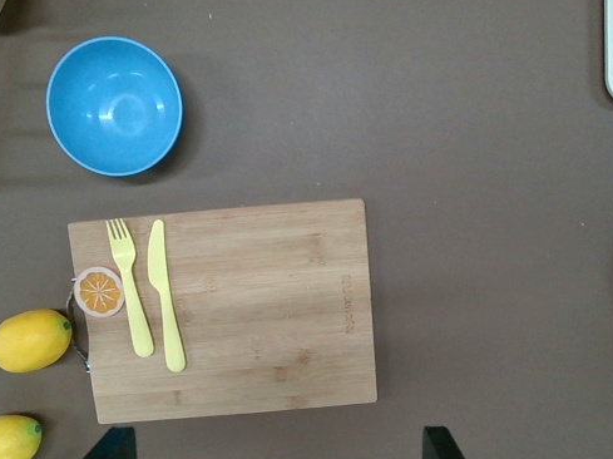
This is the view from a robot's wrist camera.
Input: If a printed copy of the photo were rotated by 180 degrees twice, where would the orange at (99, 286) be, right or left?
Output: Left
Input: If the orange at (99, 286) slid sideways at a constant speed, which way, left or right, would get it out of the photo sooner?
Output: Left
